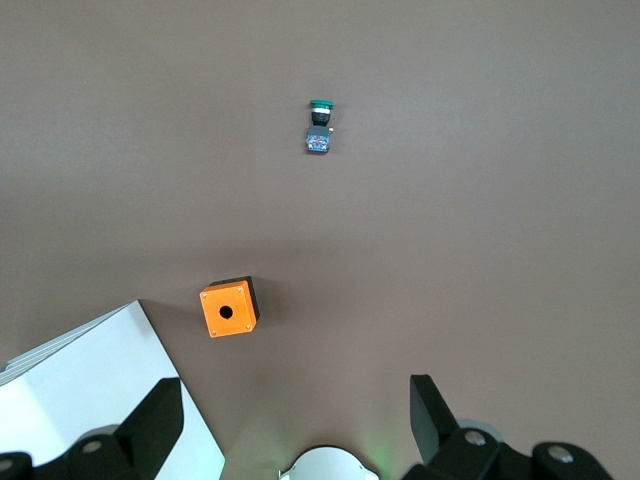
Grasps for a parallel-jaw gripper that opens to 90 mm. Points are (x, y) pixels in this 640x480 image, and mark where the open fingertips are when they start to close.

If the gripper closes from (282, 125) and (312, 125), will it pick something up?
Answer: No

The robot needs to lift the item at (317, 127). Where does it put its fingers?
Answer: [[303, 125], [337, 128]]

